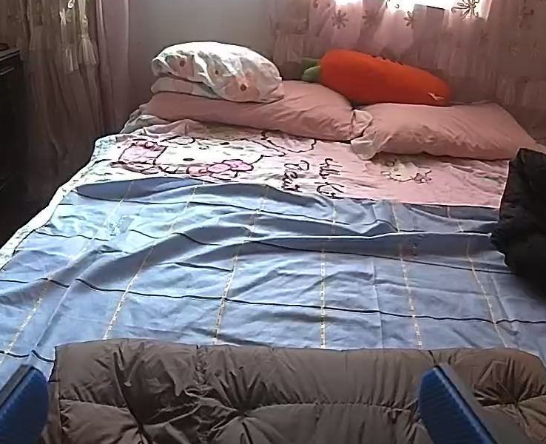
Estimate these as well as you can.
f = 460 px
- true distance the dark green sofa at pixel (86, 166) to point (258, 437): No dark green sofa visible
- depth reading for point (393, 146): 1.32 m
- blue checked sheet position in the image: (203, 280)
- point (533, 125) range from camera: 1.62 m
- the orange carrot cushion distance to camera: 1.54 m
